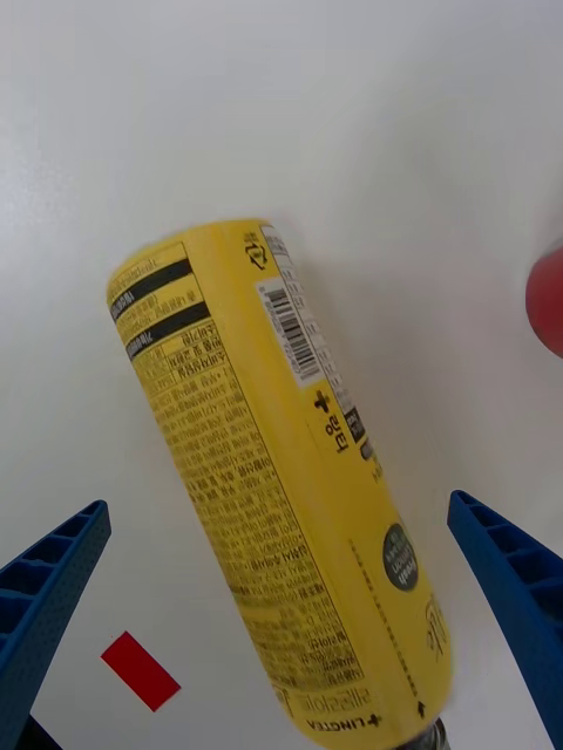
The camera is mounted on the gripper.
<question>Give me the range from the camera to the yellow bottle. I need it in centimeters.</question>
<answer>12.8 centimetres or so.</answer>
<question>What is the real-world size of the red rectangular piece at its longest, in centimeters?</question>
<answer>Around 3.4 centimetres long.</answer>
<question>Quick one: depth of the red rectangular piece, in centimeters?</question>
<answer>Its depth is about 20.7 centimetres.</answer>
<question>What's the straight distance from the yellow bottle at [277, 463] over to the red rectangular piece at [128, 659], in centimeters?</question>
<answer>Close to 14.8 centimetres.</answer>
